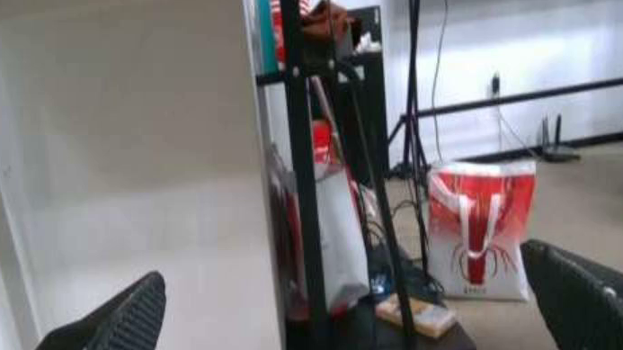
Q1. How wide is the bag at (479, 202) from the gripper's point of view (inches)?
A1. 10.4

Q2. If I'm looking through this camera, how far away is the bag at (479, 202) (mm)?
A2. 1267

